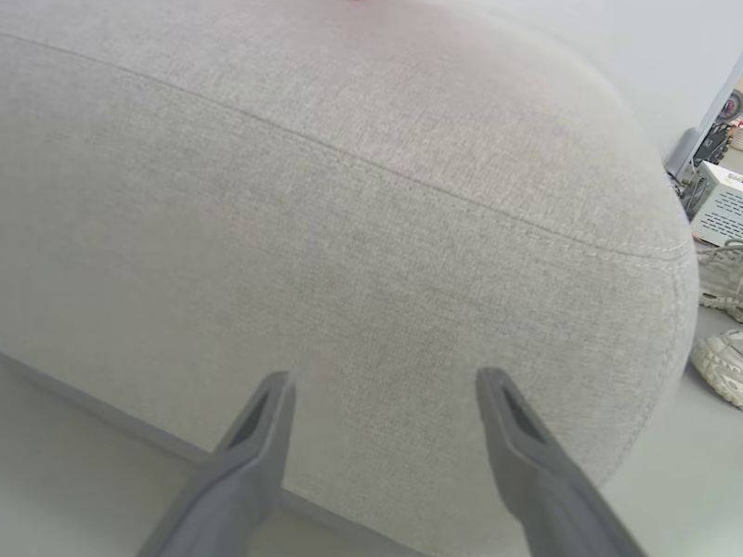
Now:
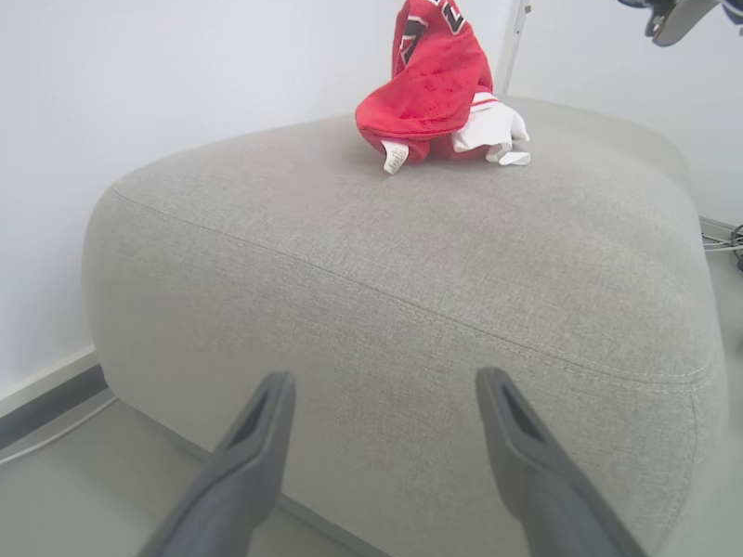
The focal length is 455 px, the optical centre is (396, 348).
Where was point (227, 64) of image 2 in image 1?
out of view
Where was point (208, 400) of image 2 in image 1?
[36, 302]
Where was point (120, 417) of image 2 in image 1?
out of view
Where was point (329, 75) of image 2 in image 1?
out of view
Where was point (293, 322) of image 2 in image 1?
[143, 171]
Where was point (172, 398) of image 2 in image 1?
out of view
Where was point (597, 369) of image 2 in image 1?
[568, 235]
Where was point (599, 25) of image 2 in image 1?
out of view
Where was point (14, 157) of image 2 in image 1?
out of view
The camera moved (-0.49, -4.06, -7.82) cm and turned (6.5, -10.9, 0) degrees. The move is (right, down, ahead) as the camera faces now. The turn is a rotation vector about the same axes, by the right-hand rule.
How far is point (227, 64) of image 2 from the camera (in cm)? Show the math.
Same point in image 1: out of view, so can't triangulate
Depth ~ 62.3 cm
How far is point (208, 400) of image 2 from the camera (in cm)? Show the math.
Same point in image 1: (36, 302)
Lens distortion: too large to triangulate
Depth ~ 39.0 cm
